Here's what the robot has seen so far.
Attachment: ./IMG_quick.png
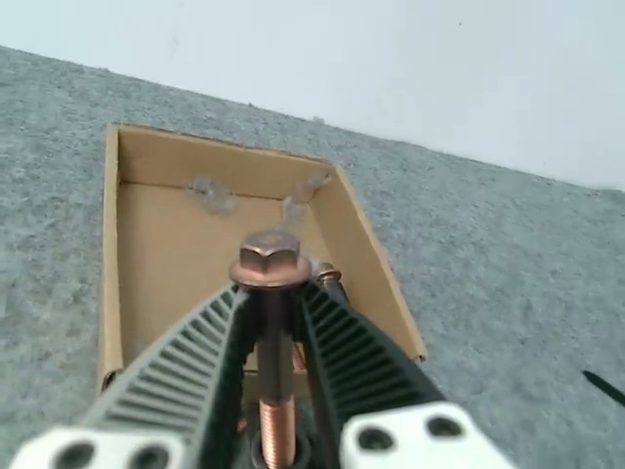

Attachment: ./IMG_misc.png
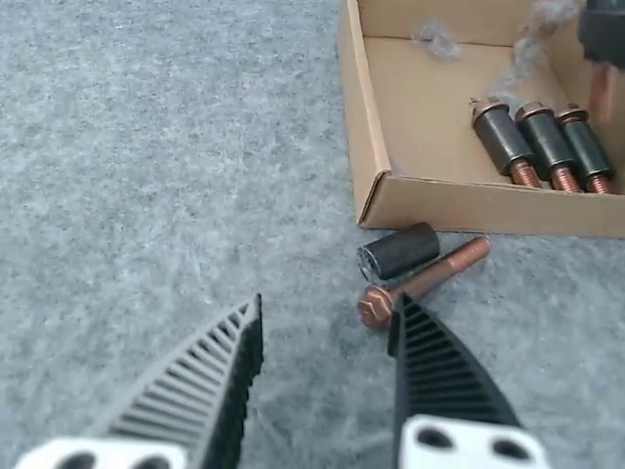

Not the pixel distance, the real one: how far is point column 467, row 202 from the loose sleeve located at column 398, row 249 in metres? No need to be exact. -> Approximately 0.04 m
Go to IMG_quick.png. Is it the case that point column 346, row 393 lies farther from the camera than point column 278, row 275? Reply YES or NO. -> NO
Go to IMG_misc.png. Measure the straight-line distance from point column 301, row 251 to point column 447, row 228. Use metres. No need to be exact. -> Approximately 0.07 m
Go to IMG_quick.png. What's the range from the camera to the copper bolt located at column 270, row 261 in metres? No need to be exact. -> Approximately 0.12 m
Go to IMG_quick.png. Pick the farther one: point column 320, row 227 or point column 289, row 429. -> Point column 320, row 227
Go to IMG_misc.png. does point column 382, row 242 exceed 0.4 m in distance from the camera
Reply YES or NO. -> NO
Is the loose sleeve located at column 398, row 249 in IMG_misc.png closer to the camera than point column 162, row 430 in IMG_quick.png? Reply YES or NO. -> NO
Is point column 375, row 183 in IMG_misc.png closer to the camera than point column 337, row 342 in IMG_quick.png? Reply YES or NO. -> NO
